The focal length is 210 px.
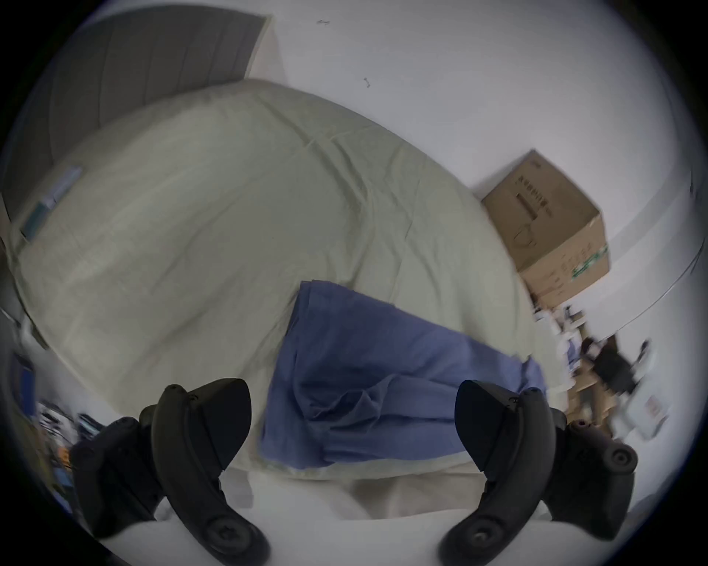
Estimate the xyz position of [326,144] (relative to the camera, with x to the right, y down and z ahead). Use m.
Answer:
(-0.063, -0.311, 0.399)

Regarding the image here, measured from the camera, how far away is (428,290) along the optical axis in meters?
0.31

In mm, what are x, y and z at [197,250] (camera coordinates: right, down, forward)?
(-154, -33, 168)

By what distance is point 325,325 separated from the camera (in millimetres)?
193

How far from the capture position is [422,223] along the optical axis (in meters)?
0.42

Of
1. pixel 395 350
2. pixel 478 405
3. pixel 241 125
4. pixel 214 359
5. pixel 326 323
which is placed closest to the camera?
pixel 478 405

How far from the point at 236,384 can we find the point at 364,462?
6.20 inches

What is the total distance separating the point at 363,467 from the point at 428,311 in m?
0.22

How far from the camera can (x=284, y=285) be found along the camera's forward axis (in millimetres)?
201

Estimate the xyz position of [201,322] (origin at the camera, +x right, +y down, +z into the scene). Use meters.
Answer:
(-0.128, 0.033, 0.143)

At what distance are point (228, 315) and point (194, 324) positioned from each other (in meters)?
0.03

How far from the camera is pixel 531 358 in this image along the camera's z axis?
13.94 inches

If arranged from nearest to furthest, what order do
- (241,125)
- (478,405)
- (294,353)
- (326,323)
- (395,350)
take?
(478,405) → (294,353) → (326,323) → (395,350) → (241,125)

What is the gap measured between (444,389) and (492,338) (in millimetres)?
228

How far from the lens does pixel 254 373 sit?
15.0 centimetres

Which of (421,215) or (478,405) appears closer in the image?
(478,405)

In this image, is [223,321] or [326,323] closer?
[223,321]

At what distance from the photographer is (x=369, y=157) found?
470 mm

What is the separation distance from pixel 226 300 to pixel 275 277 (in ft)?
0.18

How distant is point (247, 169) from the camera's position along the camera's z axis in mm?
251

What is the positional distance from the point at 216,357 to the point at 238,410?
9.3 cm

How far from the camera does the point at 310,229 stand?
9.94 inches

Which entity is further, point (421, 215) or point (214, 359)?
point (421, 215)
